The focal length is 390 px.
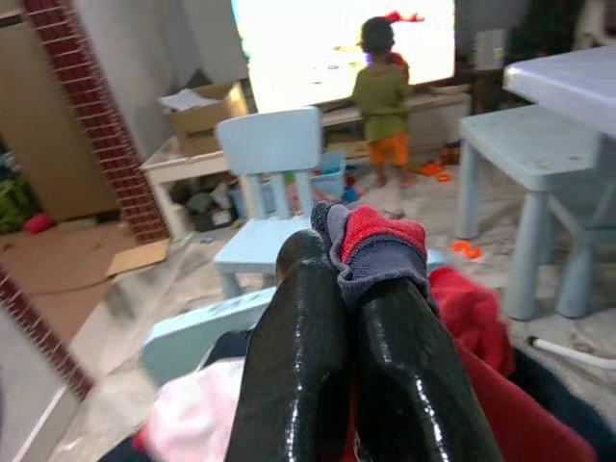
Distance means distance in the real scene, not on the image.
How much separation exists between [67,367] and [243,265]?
22.00 inches

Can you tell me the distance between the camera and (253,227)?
1.223m

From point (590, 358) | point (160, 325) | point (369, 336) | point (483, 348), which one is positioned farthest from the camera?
point (590, 358)

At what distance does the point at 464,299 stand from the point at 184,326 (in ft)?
0.857

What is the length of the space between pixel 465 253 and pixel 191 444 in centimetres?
125.0

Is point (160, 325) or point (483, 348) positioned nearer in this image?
point (483, 348)

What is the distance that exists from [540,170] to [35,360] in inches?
52.29

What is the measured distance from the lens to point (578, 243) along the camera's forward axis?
0.956 meters

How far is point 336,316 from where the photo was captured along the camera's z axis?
0.207ft

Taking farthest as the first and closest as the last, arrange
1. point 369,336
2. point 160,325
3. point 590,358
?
point 590,358 > point 160,325 > point 369,336

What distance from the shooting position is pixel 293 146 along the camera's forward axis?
114.1 centimetres

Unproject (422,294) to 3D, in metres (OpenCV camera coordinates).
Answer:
(0.020, 0.011, 0.070)

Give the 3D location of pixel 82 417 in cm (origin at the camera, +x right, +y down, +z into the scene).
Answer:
(-62.1, 50.5, 104.6)

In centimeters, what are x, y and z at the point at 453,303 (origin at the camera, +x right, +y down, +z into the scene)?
(9.5, 5.0, 26.4)

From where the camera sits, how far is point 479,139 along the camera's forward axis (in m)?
1.138

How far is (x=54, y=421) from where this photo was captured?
1005 millimetres

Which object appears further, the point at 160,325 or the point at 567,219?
the point at 567,219

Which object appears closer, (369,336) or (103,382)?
(369,336)

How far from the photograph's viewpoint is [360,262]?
0.239 feet

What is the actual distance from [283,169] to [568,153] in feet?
2.459

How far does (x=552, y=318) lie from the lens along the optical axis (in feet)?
3.437

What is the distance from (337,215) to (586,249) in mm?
1089

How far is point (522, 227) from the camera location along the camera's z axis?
96.5 cm
